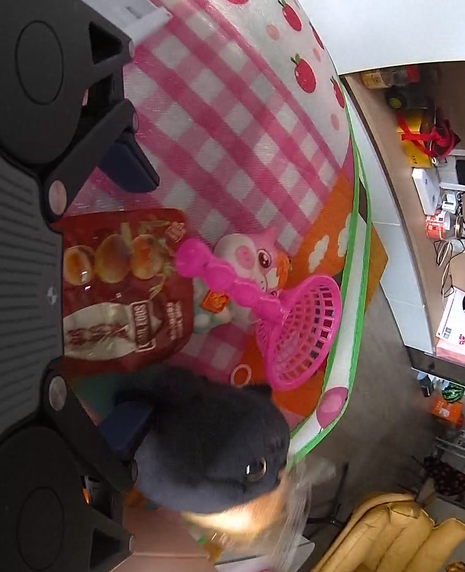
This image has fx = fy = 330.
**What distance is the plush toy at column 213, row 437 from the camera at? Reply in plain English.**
124 mm or so.

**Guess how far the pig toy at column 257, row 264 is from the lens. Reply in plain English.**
The pig toy at column 257, row 264 sits about 166 mm away.

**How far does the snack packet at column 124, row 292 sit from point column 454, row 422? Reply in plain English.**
4204 mm

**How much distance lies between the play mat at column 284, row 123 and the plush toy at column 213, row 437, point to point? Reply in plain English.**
Around 189 mm, point to point.

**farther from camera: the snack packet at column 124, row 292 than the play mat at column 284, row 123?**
no

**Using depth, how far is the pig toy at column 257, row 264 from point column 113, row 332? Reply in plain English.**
76 mm

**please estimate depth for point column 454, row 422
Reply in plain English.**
About 3000 mm.

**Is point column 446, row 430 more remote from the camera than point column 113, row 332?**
yes

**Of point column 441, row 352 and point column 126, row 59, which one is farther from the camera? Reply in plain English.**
Point column 441, row 352 lies farther out.

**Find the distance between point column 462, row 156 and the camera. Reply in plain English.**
It's roughly 886 mm from the lens.

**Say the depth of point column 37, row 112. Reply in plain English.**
About 45 mm.

